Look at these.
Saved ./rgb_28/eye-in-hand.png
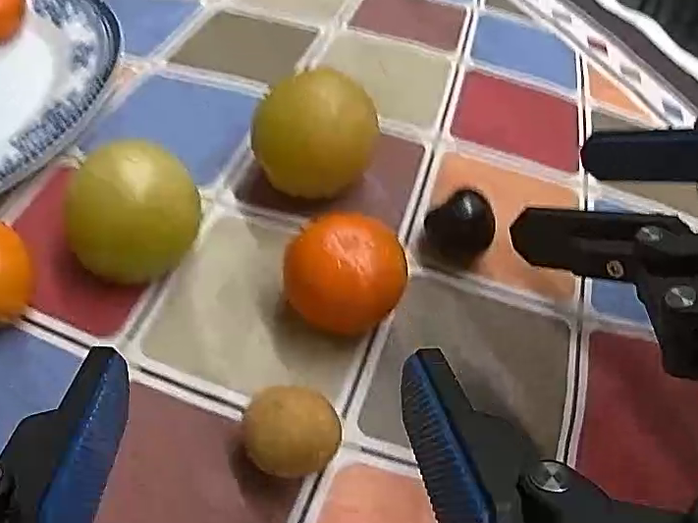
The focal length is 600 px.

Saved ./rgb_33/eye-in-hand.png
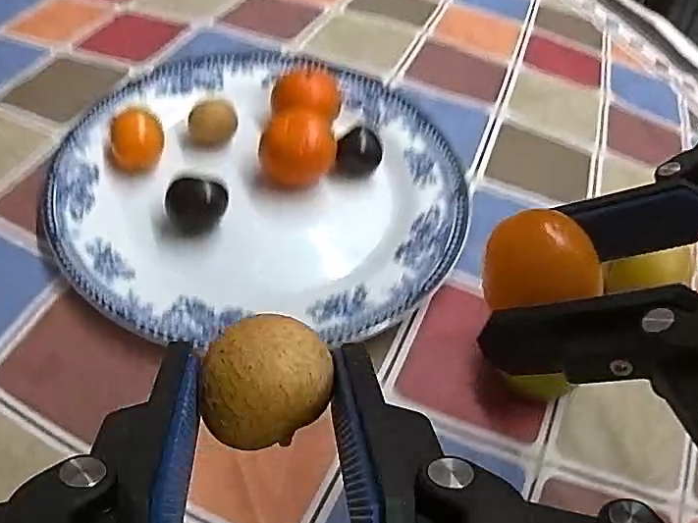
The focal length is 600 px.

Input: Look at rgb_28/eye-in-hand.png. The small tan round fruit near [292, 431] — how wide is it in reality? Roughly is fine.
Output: Probably around 3 centimeters.
